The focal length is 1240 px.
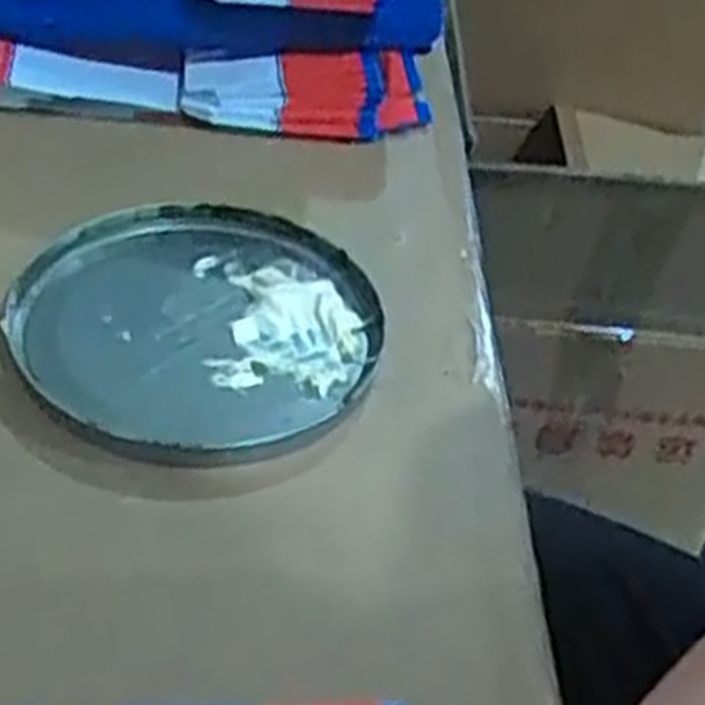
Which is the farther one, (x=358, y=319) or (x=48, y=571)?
(x=358, y=319)

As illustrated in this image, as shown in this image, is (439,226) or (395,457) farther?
(439,226)

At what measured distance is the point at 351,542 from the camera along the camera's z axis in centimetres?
48.6

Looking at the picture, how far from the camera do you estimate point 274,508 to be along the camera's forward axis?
49.6 centimetres

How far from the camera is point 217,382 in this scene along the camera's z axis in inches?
21.14

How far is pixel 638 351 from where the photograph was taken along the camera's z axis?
1.179 meters

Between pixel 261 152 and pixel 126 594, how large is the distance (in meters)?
0.338

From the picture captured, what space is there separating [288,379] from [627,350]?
68.6 centimetres

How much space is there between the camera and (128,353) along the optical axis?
21.51 inches

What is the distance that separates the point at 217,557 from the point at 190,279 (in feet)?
0.539

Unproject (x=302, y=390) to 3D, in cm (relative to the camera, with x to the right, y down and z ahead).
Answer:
(-2.2, 1.7, 54.2)

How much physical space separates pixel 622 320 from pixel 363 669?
0.759 meters

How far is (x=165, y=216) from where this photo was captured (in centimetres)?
62.0

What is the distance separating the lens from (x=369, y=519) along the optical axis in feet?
1.629

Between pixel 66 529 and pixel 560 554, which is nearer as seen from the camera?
pixel 66 529

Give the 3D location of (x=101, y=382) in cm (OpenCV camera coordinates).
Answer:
(-10.7, 1.3, 52.2)

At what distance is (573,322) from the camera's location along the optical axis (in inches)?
44.93

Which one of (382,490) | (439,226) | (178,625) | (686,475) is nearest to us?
(178,625)

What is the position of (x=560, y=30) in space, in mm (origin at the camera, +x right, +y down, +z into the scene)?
(229, -359, 1424)

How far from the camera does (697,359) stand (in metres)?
1.191

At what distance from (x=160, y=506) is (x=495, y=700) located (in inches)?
5.81

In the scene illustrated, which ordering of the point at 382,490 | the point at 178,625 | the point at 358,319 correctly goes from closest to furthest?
the point at 178,625, the point at 382,490, the point at 358,319

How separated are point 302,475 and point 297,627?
0.256 feet
